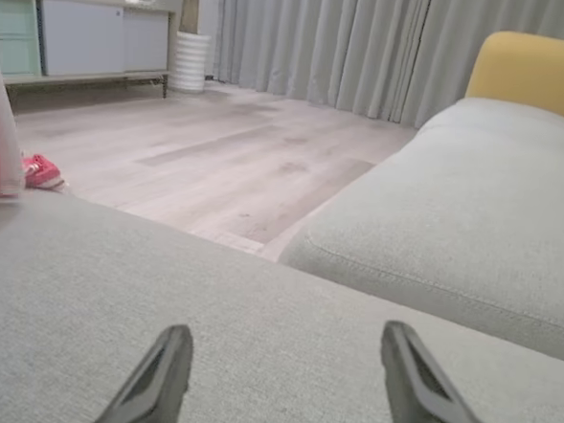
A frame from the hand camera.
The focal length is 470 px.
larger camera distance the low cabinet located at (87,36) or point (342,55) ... Point (342,55).
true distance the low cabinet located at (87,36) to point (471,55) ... 2.41 m.
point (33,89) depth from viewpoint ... 2.69 m.
